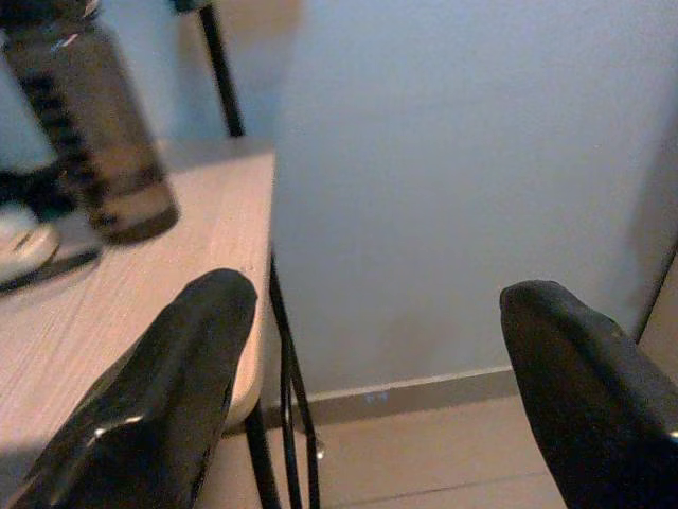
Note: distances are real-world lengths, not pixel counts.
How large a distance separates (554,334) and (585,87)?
2.179 feet

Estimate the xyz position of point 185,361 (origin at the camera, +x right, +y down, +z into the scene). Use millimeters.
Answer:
(-24, 16, 66)

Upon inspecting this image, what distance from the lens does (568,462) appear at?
0.073m

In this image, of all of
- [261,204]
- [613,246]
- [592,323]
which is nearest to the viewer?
[592,323]

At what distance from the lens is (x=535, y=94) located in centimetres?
60.5

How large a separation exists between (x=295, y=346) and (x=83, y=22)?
65.5 cm

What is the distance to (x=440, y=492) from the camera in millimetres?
824

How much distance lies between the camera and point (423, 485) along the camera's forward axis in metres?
0.841

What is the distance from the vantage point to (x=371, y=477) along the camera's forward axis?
86.4 cm

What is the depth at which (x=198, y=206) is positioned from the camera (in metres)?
0.375

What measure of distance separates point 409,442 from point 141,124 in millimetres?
812

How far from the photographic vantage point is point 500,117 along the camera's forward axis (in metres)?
0.618

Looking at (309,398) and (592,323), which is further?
(309,398)

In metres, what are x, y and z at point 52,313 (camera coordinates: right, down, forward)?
(-0.178, 0.034, 0.266)

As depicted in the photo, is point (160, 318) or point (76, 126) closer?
point (160, 318)

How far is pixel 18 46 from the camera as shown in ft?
0.870

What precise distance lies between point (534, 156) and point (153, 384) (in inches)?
27.75

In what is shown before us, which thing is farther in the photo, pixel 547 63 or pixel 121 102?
pixel 547 63

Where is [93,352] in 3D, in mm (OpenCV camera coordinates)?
(-135, 51, 235)

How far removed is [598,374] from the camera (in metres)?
0.065

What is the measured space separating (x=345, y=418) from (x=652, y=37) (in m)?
0.856

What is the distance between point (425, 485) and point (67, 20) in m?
0.884

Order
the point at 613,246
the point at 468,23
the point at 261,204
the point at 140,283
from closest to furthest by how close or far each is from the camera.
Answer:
1. the point at 140,283
2. the point at 261,204
3. the point at 468,23
4. the point at 613,246
